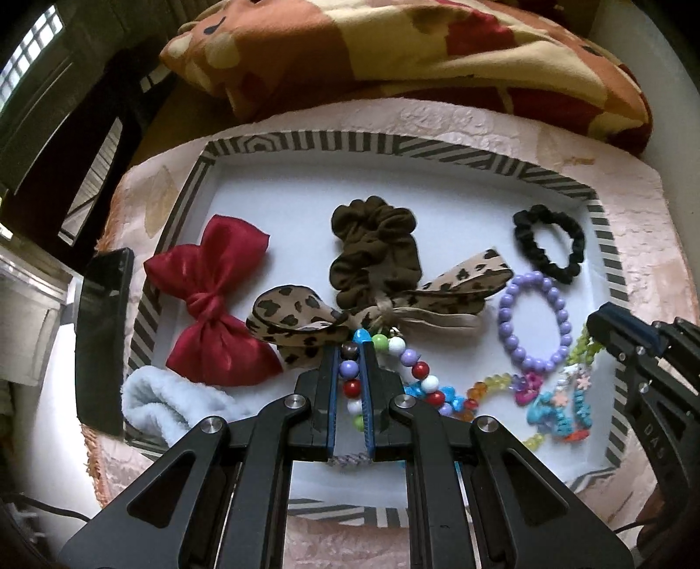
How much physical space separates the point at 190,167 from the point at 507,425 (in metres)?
0.31

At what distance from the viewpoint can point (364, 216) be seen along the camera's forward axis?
155 millimetres

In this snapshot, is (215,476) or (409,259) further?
(409,259)

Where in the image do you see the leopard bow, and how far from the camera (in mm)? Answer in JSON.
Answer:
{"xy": [371, 310], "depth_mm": 136}

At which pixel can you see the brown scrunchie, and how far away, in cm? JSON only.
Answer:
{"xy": [376, 249], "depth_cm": 14.1}

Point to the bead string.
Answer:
(350, 387)

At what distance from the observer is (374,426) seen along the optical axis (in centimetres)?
7.0

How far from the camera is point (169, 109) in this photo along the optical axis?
0.28 meters

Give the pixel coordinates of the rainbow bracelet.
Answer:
(490,389)

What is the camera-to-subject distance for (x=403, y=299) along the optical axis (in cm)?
13.7

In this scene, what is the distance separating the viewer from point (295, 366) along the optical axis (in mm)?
135

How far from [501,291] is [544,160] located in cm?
15.7

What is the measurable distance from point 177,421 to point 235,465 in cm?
6.8

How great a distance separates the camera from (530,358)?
0.440 ft

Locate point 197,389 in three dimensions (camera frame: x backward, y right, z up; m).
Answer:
(-0.109, -0.072, -0.050)

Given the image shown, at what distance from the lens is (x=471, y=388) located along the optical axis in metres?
0.13

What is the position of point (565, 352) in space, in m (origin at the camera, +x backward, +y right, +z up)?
(-0.133, 0.146, -0.044)

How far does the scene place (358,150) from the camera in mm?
174

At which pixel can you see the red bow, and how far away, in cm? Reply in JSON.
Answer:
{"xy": [215, 301], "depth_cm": 14.3}

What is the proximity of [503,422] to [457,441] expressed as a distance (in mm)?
102

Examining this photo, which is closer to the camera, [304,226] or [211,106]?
[304,226]

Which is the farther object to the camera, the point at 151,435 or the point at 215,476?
the point at 151,435
